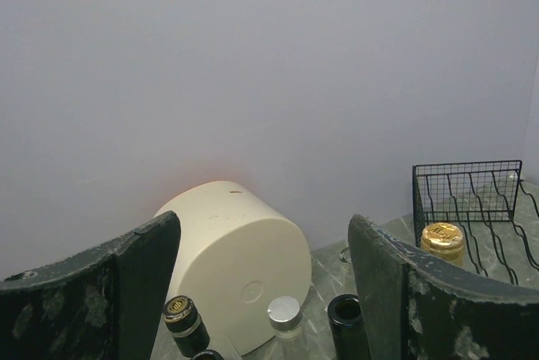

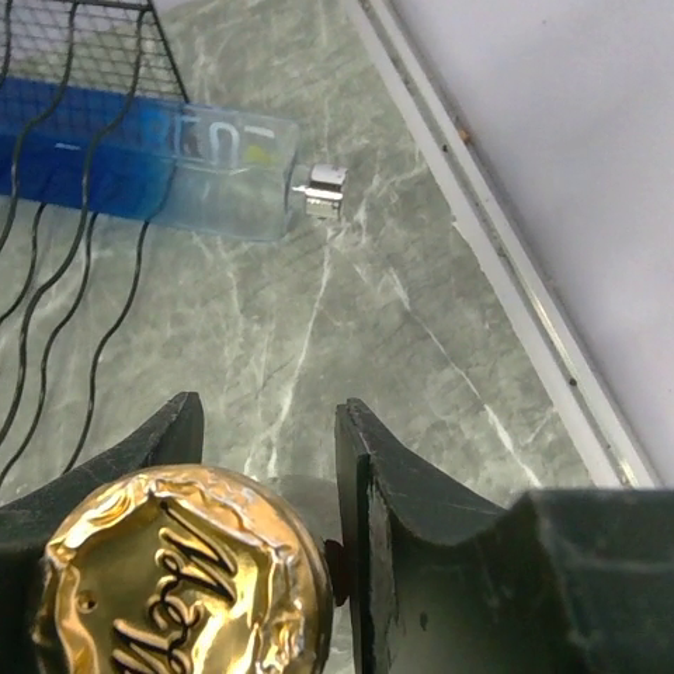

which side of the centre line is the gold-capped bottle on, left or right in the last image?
left

